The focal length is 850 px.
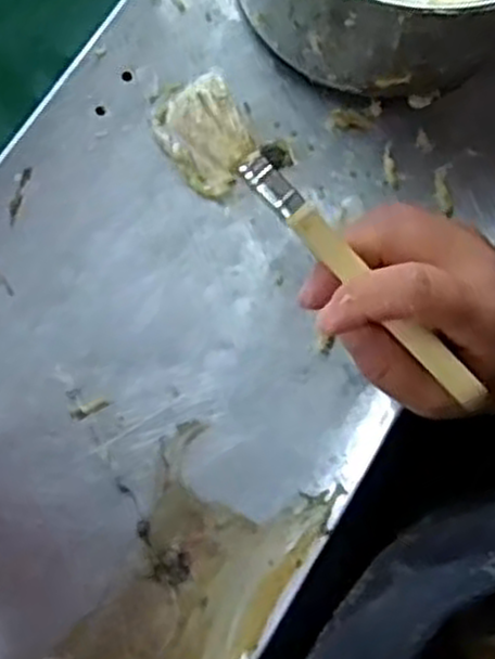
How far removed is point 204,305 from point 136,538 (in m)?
0.11

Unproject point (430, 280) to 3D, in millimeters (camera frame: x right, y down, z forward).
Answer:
(66, -18, 302)

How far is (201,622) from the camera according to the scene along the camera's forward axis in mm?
386

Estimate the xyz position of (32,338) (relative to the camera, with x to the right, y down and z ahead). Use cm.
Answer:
(-10.0, 0.3, 40.8)

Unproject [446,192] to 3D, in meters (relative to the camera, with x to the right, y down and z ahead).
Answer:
(0.098, -0.068, 0.408)

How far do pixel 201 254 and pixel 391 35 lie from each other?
14.0 centimetres

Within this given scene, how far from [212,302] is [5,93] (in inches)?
7.47

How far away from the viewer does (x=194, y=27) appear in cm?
42.9

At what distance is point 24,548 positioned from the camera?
1.310 feet

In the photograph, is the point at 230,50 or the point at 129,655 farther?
the point at 230,50

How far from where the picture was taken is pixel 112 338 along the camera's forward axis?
1.349 feet

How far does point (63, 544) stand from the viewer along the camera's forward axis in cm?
39.9

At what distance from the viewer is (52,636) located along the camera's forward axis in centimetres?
39.3

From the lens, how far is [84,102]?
418mm

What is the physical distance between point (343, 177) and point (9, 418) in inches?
7.71

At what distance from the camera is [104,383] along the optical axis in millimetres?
408

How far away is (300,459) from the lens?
1.289 feet

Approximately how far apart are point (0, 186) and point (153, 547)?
18.2 centimetres

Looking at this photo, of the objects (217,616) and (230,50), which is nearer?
(217,616)

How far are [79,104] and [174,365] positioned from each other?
0.450ft
